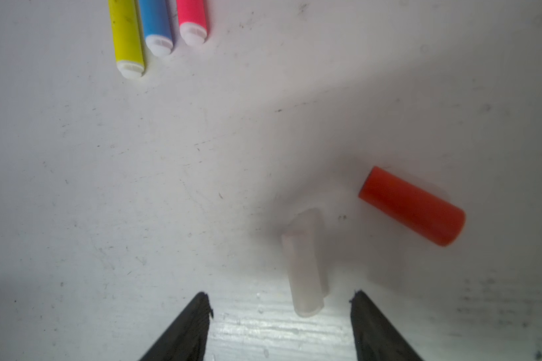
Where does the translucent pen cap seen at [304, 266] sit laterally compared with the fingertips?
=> Right 1.4 cm
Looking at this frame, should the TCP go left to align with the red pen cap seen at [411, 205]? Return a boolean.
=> False
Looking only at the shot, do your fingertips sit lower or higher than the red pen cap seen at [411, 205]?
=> Lower
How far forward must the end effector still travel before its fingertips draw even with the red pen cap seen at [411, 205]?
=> Around 1.4 cm
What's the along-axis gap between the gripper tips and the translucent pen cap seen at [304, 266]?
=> Around 2.4 cm
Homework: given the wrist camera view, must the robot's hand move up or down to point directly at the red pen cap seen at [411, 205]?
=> Up
